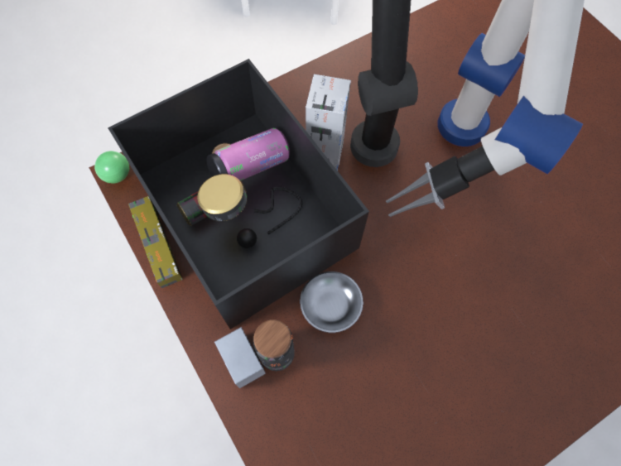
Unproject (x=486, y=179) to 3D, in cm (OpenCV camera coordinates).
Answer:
(38.0, -11.6, 107.4)

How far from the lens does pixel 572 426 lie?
0.875 meters

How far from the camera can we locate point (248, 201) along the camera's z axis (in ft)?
3.424

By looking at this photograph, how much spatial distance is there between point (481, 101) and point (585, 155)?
11.89 inches

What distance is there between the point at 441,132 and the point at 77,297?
1.278 metres

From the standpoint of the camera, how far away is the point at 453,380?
0.905 m

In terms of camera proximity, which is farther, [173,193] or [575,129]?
[173,193]

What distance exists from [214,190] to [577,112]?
84.9cm

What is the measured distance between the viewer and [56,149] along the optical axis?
6.195 ft

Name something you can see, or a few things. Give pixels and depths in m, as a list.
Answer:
- ball (112, 166): 1.008 m
- block (239, 357): 0.855 m
- can (222, 197): 0.896 m

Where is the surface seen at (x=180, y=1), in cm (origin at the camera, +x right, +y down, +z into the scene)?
(-56.9, -101.7, 219.8)

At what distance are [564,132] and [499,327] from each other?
0.410 m

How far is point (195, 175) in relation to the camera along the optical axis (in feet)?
3.501

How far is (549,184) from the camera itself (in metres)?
1.070

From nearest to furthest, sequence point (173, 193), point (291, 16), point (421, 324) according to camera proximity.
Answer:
point (421, 324), point (173, 193), point (291, 16)

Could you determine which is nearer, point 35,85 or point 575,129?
point 575,129

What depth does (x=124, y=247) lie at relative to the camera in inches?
68.17

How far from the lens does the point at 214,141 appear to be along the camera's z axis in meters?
1.102
